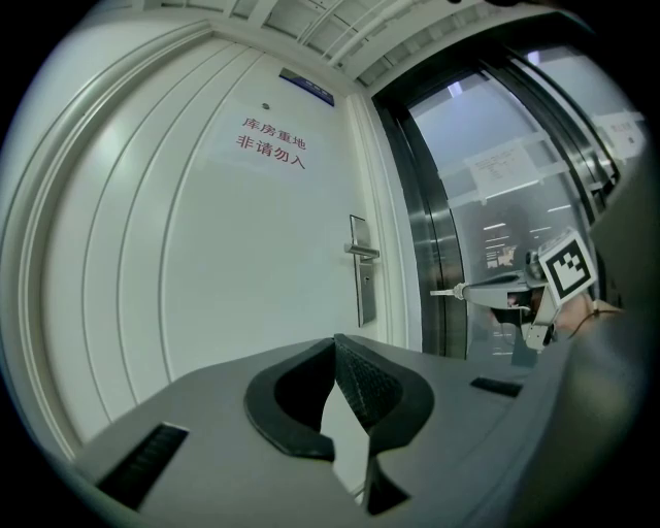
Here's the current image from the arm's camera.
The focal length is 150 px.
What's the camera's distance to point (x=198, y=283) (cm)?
20.9 centimeters
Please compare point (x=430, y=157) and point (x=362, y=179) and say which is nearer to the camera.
point (x=362, y=179)
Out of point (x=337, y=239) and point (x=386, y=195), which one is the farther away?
point (x=386, y=195)
